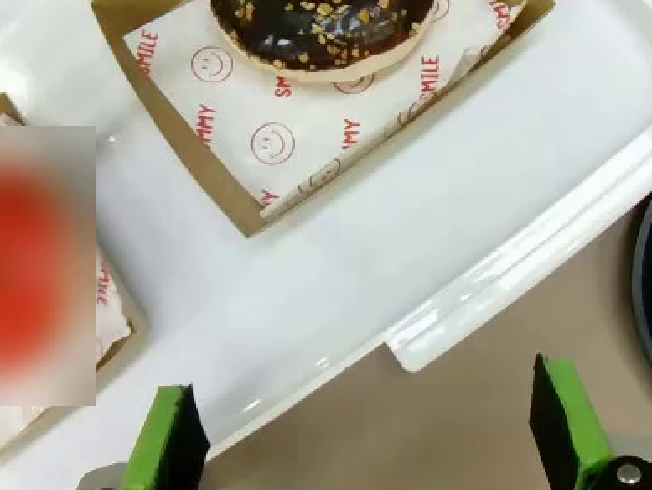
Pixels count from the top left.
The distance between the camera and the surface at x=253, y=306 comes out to 24.4 centimetres.
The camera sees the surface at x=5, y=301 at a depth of 22.9 centimetres.
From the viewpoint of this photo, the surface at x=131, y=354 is 25.0 centimetres away.
